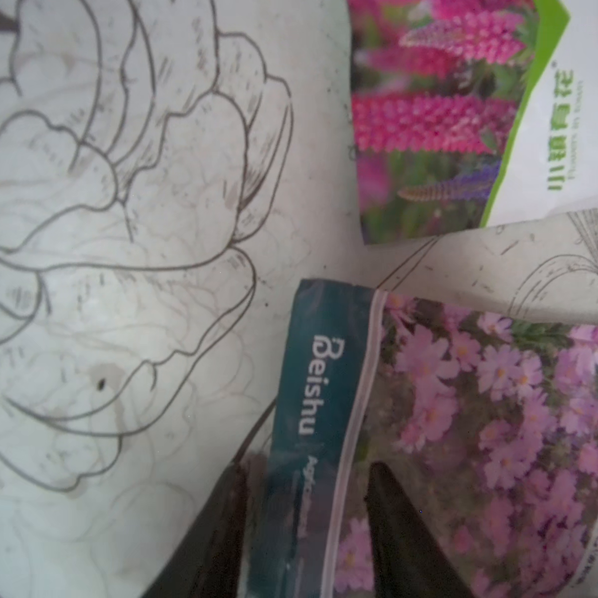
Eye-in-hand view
Operator: How far ahead, along the approach direction, is the similar purple-flower bag at (484, 440) from the gripper fingers?
(A) 11.3 cm
(B) 5.9 cm
(C) 1.6 cm
(D) 3.0 cm
Robot: (C) 1.6 cm
Operator: Measure the sideways offset of the similar purple-flower bag at (484, 440) from the jaws.
(A) left by 5.7 cm
(B) right by 5.7 cm
Robot: (B) right by 5.7 cm
